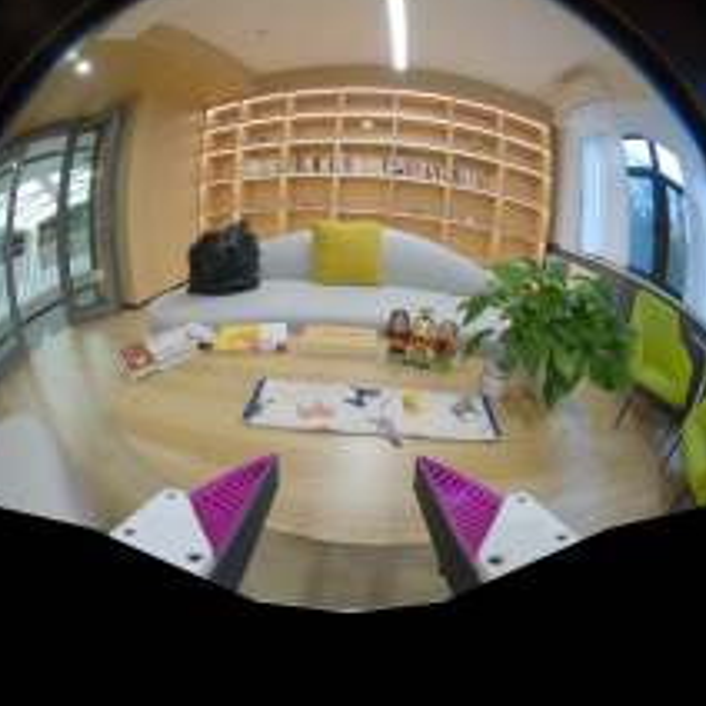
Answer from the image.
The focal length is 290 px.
(1) depth of the bookshelf wall located at [377, 161] relative to the black bag located at [224, 261], how much more
I need it in cm.
Solution: approx. 128 cm
(2) depth of pixel [238, 181] relative to pixel [308, 278], how much more
I need it in cm.
Solution: approx. 90 cm
(3) depth of the yellow cushion located at [348, 254] relative to the round wooden table located at [344, 527], how much more
I need it in cm.
Solution: approx. 120 cm
(4) depth of pixel [321, 191] relative to pixel [288, 461], how much more
I need it in cm.
Solution: approx. 228 cm
(5) depth of pixel [501, 178] relative to pixel [394, 437], how much more
I need it in cm.
Solution: approx. 177 cm
